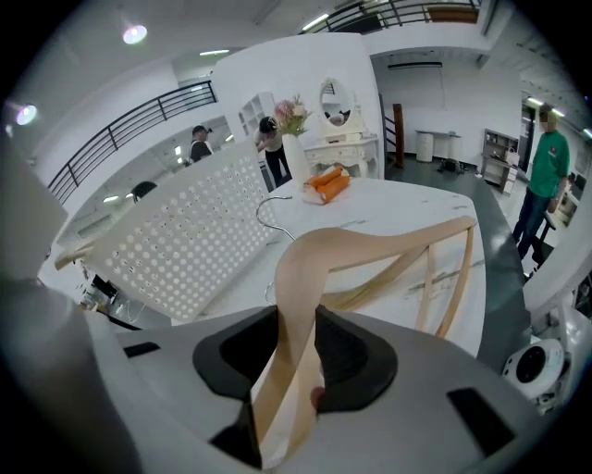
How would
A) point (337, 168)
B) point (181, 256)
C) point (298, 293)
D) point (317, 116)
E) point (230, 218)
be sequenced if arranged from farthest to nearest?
point (317, 116) → point (337, 168) → point (230, 218) → point (181, 256) → point (298, 293)

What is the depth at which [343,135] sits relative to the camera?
1.410m

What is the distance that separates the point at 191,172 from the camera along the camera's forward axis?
0.159 meters

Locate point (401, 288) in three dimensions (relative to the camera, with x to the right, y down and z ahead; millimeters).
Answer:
(146, 69, 163)

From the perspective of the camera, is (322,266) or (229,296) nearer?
(322,266)

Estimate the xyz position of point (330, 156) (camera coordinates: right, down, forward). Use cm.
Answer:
(39.4, -97.2, 149.8)

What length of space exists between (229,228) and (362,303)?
9.62 inches

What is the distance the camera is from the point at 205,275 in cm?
22.0

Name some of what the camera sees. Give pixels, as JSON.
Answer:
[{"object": "pale wooden clothes hanger", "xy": [301, 277]}]

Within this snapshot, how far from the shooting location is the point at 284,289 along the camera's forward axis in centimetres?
11.0

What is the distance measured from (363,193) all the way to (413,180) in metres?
2.493

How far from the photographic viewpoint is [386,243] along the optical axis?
0.124 metres

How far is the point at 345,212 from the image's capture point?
33.2 centimetres

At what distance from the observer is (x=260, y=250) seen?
0.311m

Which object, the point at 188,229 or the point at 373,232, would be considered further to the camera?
the point at 373,232

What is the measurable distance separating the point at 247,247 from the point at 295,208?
20.2cm

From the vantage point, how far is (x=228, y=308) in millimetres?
222

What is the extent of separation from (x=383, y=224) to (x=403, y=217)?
0.056 metres
